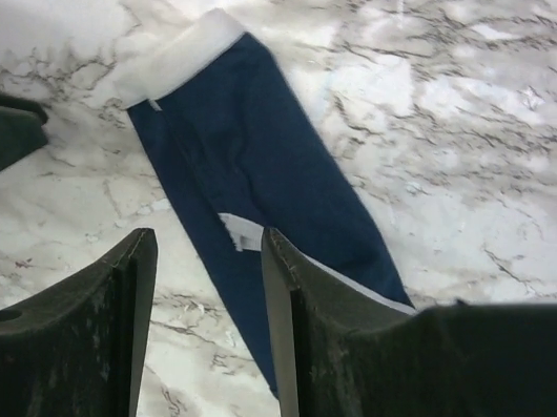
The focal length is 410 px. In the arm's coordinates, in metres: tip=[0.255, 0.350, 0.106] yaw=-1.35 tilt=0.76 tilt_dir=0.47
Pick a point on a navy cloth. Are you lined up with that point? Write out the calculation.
Navy cloth: pixel (232, 144)
Where the gripper would land, going straight down: (248, 201)
Gap right in the picture ≈ -0.009 m
Gap up in the picture ≈ 0.031 m
Picture right, in the arm's axes = (cos(yaw), sin(yaw)) = (cos(-1.35), sin(-1.35)) = (0.219, -0.976)
Picture up, in the arm's axes = (-sin(yaw), cos(yaw)) = (0.976, 0.219)
Move = gap right × picture right + gap up × picture up = -0.009 × (0.219, -0.976) + 0.031 × (0.976, 0.219) = (0.028, 0.016) m
New position = tip + move = (0.255, 0.350) + (0.028, 0.016) = (0.283, 0.366) m
Distance to move = √(0.028² + 0.016²) = 0.032 m
Lined up (within 0.02 m)? 0.032 ≥ 0.02, so no
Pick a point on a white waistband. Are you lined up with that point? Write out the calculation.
White waistband: pixel (155, 76)
Where the gripper would land, going straight down: (248, 201)
Gap right in the picture ≈ -0.052 m
Gap up in the picture ≈ 0.068 m
Picture right, in the arm's axes = (cos(yaw), sin(yaw)) = (cos(-1.35), sin(-1.35)) = (0.219, -0.976)
Picture up, in the arm's axes = (-sin(yaw), cos(yaw)) = (0.976, 0.219)
Move = gap right × picture right + gap up × picture up = -0.052 × (0.219, -0.976) + 0.068 × (0.976, 0.219) = (0.055, 0.066) m
New position = tip + move = (0.255, 0.350) + (0.055, 0.066) = (0.310, 0.416) m
Distance to move = √(0.055² + 0.066²) = 0.086 m
Lined up (within 0.02 m)? 0.086 ≥ 0.02, so no
